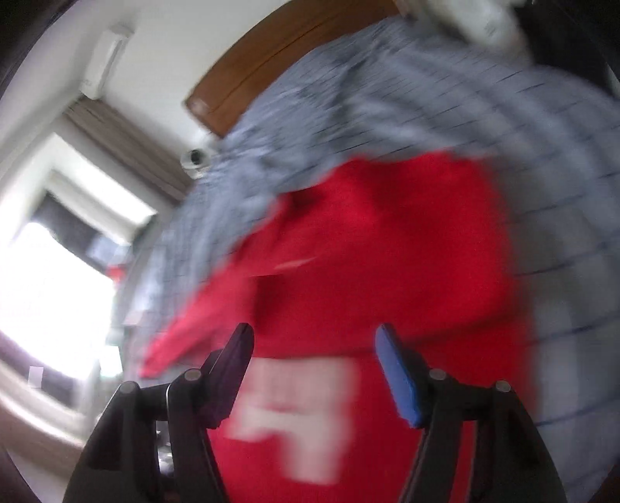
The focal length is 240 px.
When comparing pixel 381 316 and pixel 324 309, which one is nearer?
pixel 381 316

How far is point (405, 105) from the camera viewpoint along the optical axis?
0.301 meters

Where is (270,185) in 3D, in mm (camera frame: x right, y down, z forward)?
(-80, -146, 413)

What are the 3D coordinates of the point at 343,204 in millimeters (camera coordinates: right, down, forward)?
(31, -65, 248)

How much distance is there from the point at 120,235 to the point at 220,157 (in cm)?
165.2

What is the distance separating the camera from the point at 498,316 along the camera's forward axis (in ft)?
0.359

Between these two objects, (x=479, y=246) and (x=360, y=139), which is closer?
(x=479, y=246)

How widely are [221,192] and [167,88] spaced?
1741 millimetres

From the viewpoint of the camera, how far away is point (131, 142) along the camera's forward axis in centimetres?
158.2

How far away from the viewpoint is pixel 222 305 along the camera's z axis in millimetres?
294

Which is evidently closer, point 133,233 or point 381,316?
point 381,316

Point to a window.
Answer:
(50, 279)

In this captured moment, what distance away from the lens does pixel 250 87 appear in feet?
4.215

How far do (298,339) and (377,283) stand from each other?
8.1cm

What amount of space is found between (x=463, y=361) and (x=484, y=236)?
87mm

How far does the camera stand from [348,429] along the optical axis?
12.8 cm

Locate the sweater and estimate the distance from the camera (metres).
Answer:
(388, 251), 0.188 metres

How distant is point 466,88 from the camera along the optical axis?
0.696 feet

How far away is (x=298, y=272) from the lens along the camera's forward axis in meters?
0.242
